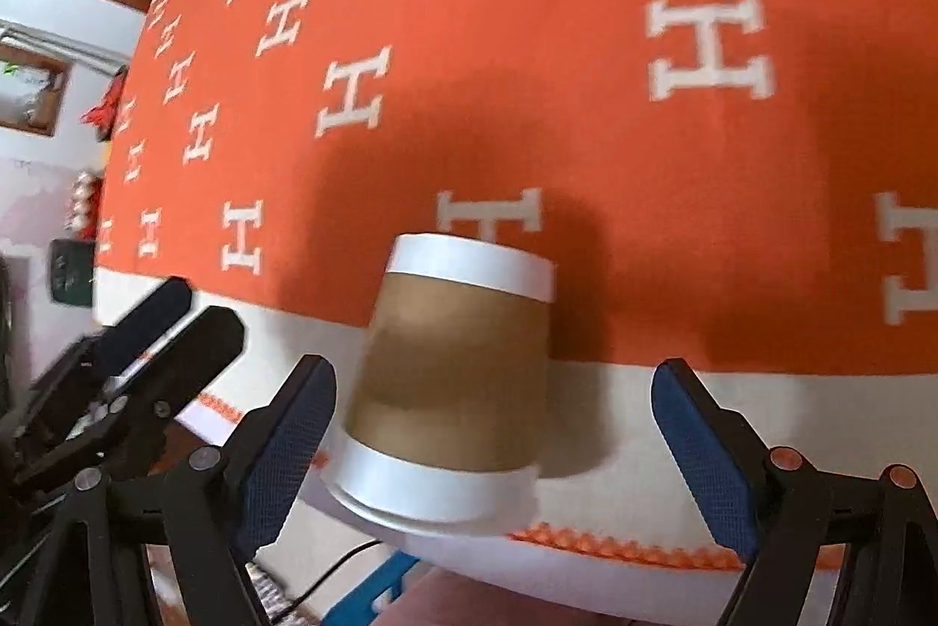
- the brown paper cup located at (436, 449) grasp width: 5.8 cm.
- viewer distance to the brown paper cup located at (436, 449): 11.9 cm.
